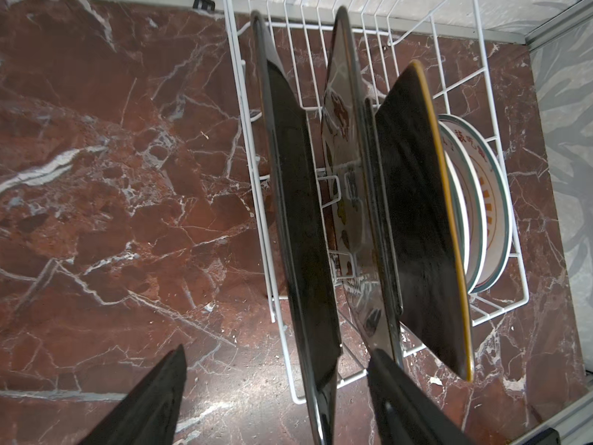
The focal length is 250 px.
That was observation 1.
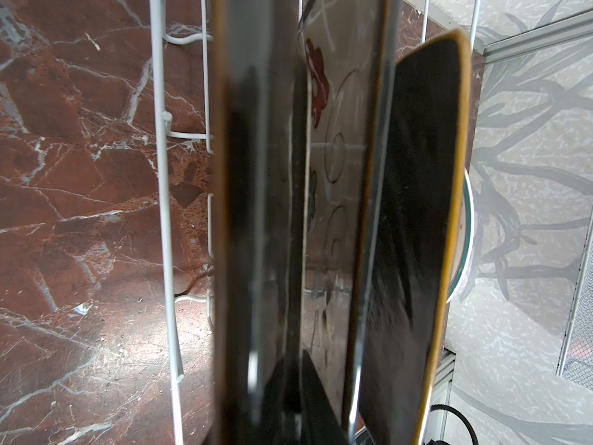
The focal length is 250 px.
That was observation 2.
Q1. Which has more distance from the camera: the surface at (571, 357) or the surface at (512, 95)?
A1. The surface at (512, 95).

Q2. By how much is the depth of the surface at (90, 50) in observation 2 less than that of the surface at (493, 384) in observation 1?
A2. 11.8 inches.

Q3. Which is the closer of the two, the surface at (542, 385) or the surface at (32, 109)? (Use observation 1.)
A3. The surface at (32, 109).

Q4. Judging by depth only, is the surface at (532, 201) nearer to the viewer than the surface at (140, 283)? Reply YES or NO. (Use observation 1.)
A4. NO.

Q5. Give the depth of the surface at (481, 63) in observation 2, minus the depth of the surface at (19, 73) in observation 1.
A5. 13.2 inches.

